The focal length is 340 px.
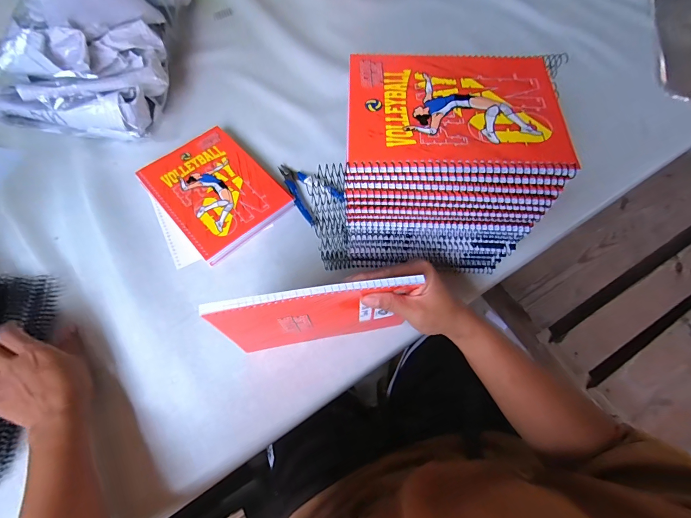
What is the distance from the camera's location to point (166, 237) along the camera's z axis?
482mm

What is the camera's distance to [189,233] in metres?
0.46

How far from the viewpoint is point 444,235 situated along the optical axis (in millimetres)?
381

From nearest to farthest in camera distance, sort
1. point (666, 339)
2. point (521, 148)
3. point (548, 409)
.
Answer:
point (521, 148)
point (548, 409)
point (666, 339)

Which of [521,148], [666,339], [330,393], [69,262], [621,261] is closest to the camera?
[521,148]

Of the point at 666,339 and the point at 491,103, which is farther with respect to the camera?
the point at 666,339

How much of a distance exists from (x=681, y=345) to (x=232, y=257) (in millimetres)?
1368

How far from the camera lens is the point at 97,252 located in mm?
464

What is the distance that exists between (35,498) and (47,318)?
216 mm

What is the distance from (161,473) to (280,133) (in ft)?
1.64

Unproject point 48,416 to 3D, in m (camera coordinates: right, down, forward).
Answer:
(-0.295, 0.157, 0.330)

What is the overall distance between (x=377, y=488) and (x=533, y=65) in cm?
53.0

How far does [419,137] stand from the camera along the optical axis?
0.986 feet

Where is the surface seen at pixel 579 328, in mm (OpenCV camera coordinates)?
(726, 217, 1042)

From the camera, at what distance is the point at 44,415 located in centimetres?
33.1

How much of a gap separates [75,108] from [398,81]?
0.48m

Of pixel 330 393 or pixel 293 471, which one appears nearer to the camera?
pixel 330 393

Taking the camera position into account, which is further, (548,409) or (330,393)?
(330,393)

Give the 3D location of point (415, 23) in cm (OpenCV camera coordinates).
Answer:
(15.2, -51.0, 73.0)

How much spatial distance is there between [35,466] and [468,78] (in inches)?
21.60

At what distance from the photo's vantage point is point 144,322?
16.56 inches

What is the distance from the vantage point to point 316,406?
39.5cm

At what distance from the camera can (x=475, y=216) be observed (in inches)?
13.33
